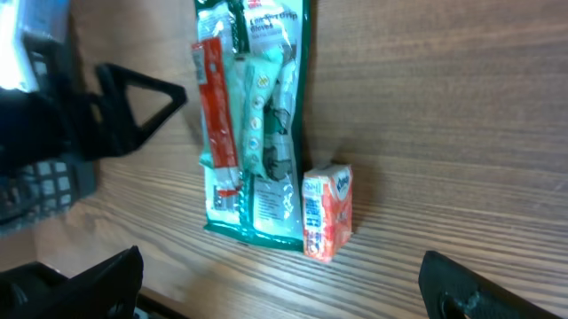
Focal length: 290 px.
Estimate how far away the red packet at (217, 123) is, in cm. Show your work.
True size ≈ 15.0 cm
Opposite edges: (205, 40), (228, 195)
Apparent size = √((228 - 205)² + (195 - 40)²) = 157 px
Distance from the camera = focal length · true size / apparent size = 290 · 15.0 / 157 = 27.7 cm
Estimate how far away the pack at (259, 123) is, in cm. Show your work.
True size ≈ 9.5 cm
Opposite edges: (202, 122), (301, 125)
Apparent size = √((301 - 202)² + (125 - 122)²) = 99 px
Distance from the camera = focal length · true size / apparent size = 290 · 9.5 / 99 = 27.8 cm
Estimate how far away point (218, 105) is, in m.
0.269
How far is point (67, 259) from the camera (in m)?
0.643
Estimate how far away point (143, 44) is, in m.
0.382
